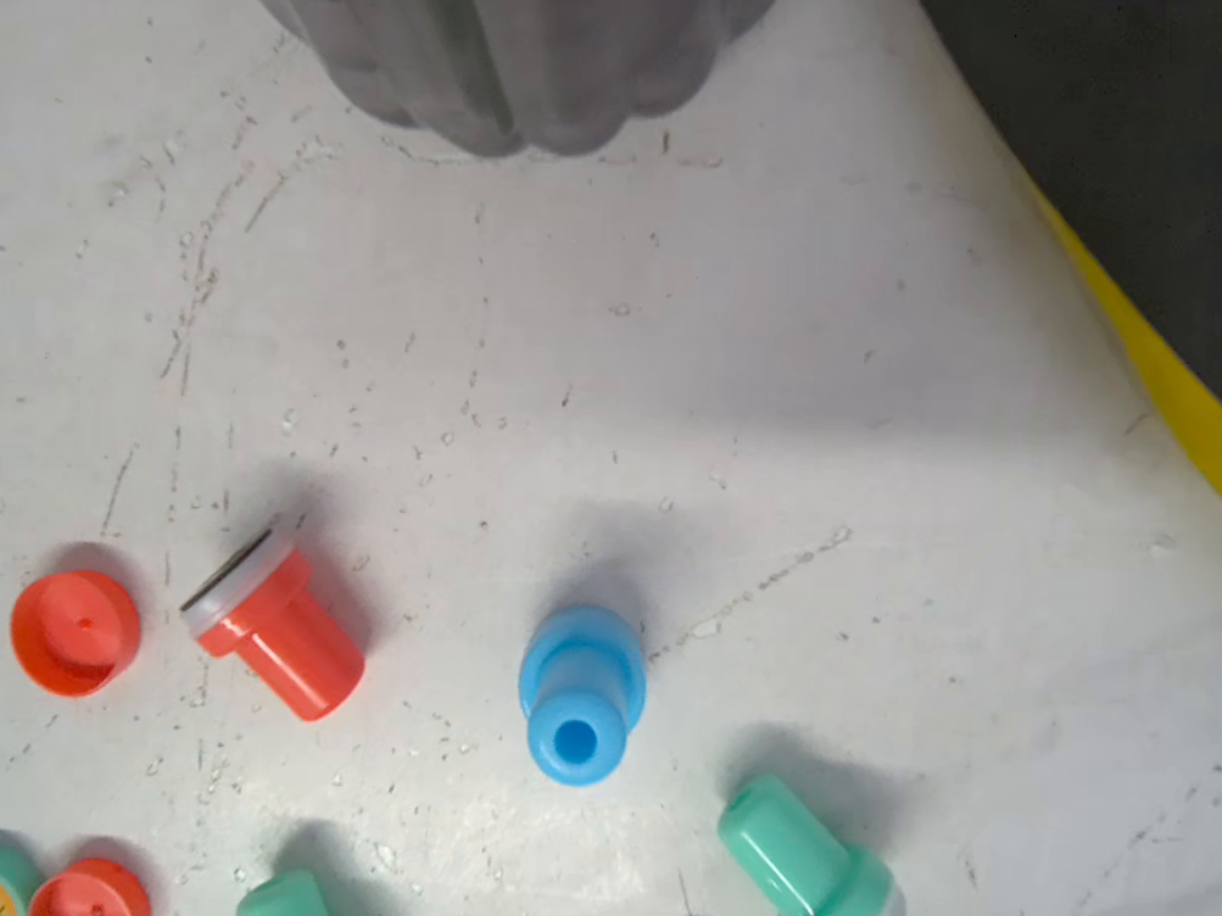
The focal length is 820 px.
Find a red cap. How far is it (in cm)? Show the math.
Position in the image: (73, 616)
Endpoints: (49, 577), (103, 684)
Apparent size = √((103 − 49)² + (684 − 577)²) = 120 px
Real size ≈ 2.6 cm
Distance = focal length × real size ÷ apparent size = 820 × 2.6 ÷ 120 = 17.8 cm
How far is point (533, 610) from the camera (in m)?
0.18
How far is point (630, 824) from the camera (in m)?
0.19
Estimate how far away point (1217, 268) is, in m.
0.14
